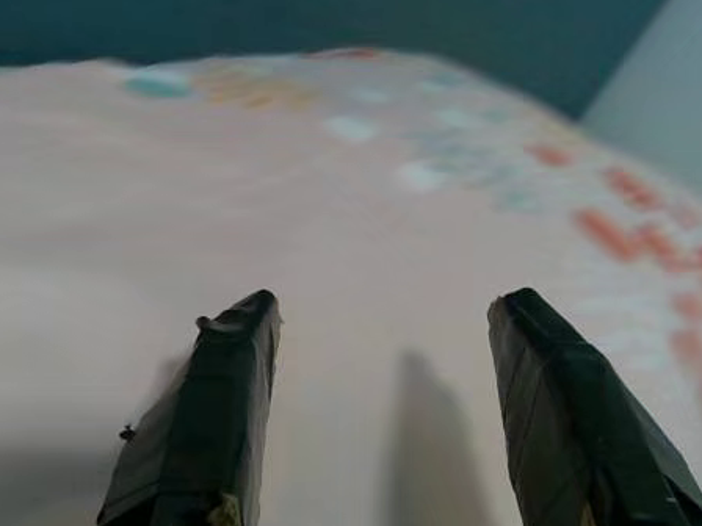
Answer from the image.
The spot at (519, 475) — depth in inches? 3.6 inches
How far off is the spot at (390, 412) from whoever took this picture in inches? 5.3 inches
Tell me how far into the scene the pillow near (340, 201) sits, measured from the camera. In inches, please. 8.4 inches
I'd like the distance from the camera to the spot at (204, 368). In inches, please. 3.1 inches
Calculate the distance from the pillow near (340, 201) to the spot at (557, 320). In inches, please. 4.9 inches
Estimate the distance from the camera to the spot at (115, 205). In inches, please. 6.7 inches
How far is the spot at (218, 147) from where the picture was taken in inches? 8.2 inches
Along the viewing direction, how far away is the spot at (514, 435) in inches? 3.8 inches
